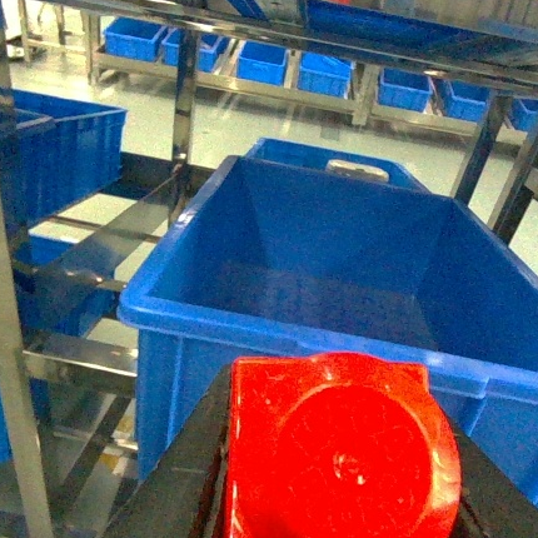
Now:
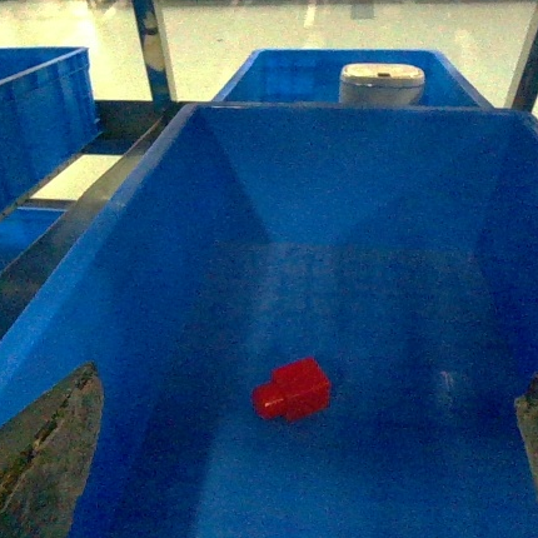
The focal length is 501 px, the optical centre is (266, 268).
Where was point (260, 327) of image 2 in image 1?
[264, 316]
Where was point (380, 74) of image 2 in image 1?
[357, 169]
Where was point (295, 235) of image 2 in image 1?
[289, 265]
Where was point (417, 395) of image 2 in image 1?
hidden
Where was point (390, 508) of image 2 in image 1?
hidden
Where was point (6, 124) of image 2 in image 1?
[68, 150]
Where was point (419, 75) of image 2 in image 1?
[385, 175]
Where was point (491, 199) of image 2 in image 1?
[431, 257]
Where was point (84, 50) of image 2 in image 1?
[124, 111]
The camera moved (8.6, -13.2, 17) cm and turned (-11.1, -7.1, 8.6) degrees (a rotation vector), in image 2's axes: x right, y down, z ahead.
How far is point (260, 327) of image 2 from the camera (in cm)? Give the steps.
In image 1: (264, 316)
Lens distortion: small
With the camera's turn undone = (264, 316) rotated by (11.1, 7.1, -8.6) degrees = (326, 214)
Shift in y = 214 − 327 = -113 px
Pixels from centre = 214 − 268 = -54 px
Depth = (focal length × move down − pixels from centre × move ahead) / shift = (501 × (-13.2) − (-54) × 17) / (-113) = (-6613.2 − (-918)) / (-113) = -5695.2 / (-113) = 50.4 cm
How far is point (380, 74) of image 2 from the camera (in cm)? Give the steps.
In image 1: (357, 169)
Lens distortion: small
With the camera's turn undone = (357, 169) rotated by (11.1, 7.1, -8.6) degrees = (406, 39)
Shift in y = 39 − 74 = -35 px
Pixels from centre = 39 − 268 = -229 px
Depth = (focal length × move down − pixels from centre × move ahead) / shift = (501 × (-13.2) − (-229) × 17) / (-35) = (-6613.2 − (-3893)) / (-35) = -2720.2 / (-35) = 77.7 cm
